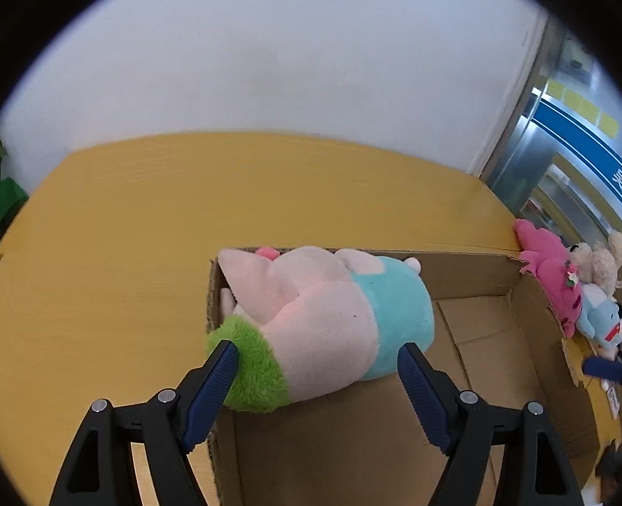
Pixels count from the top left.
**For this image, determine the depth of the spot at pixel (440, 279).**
about 284 mm

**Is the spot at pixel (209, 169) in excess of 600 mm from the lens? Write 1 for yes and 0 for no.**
0

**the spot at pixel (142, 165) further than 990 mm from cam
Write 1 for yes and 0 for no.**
0

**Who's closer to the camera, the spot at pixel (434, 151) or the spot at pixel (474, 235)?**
the spot at pixel (474, 235)

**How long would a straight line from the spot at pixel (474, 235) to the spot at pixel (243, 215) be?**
about 462 mm

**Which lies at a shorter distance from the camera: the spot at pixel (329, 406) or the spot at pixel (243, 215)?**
the spot at pixel (329, 406)

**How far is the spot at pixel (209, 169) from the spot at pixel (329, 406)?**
about 430 mm

